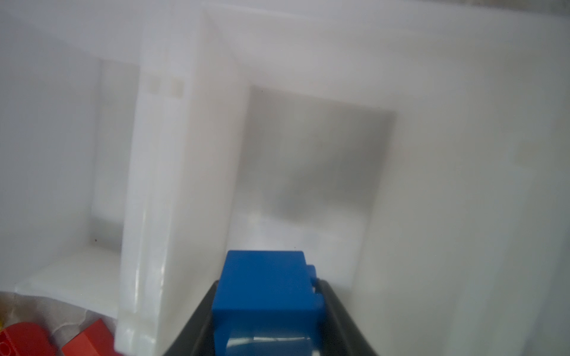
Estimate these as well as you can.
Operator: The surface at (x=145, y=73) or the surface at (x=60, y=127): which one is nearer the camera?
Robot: Of the surface at (x=145, y=73) and the surface at (x=60, y=127), nearest the camera position is the surface at (x=145, y=73).
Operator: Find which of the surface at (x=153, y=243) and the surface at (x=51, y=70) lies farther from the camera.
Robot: From the camera's viewpoint, the farther of the surface at (x=153, y=243) and the surface at (x=51, y=70) is the surface at (x=51, y=70).
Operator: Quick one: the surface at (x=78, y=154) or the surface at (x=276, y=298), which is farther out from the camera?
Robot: Between the surface at (x=276, y=298) and the surface at (x=78, y=154), the greater distance from the camera belongs to the surface at (x=78, y=154).
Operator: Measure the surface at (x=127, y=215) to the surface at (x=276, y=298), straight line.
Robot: Between the surface at (x=127, y=215) and the surface at (x=276, y=298), the distance is 6.5 centimeters.
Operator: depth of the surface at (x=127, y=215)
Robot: The scene depth at the surface at (x=127, y=215) is 7.9 centimeters.
